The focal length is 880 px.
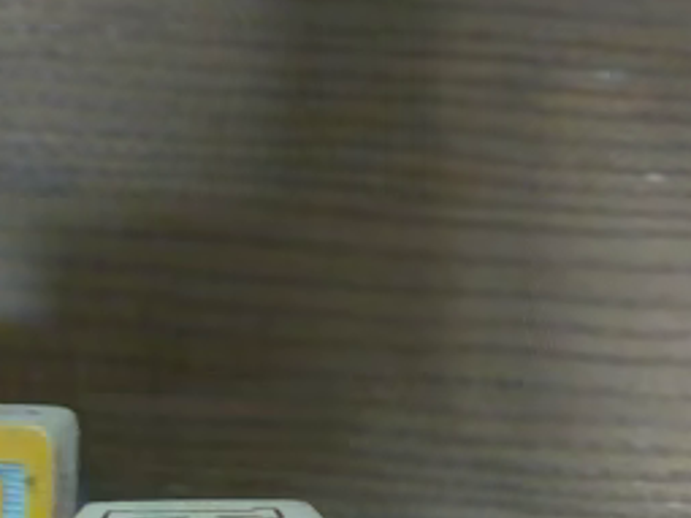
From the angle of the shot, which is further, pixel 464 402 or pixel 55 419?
pixel 464 402

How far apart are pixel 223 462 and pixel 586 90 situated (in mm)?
81

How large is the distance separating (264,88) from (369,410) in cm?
5.3

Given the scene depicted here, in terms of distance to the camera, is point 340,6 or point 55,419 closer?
point 55,419

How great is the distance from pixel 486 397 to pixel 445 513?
1.9cm

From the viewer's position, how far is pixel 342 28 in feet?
0.468

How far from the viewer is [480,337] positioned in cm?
14.3

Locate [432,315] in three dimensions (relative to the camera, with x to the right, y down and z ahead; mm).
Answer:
(13, 9, 142)

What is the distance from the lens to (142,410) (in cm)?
13.1

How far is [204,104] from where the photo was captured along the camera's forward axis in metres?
0.137

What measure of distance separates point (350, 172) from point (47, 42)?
0.167 feet

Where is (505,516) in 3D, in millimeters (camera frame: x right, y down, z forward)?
(25, 41, 142)

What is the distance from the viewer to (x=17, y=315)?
0.422 ft

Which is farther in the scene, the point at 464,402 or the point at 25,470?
the point at 464,402

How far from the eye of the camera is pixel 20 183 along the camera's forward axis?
0.130 metres

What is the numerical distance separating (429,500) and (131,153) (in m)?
0.071

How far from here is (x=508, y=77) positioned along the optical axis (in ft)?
0.484

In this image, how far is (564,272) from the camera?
14.7cm

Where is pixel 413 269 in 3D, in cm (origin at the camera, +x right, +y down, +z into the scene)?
(1.0, 0.2, 14.2)

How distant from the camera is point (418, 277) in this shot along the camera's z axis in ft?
0.466
